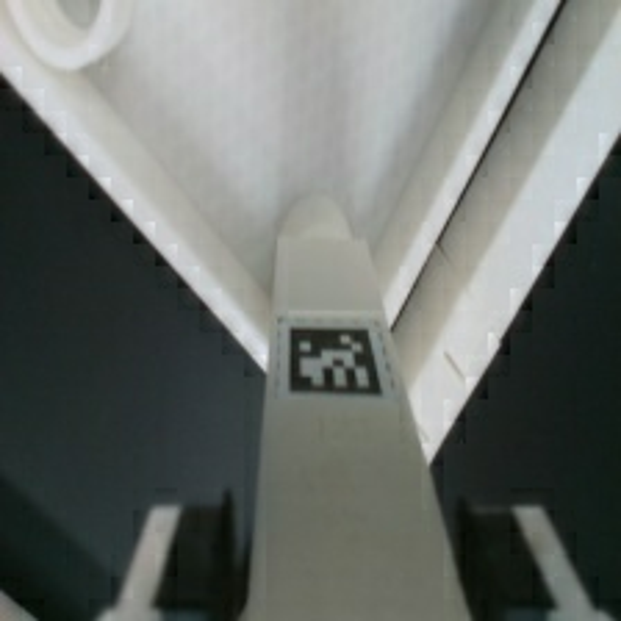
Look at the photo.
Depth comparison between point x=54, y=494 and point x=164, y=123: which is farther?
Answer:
Point x=54, y=494
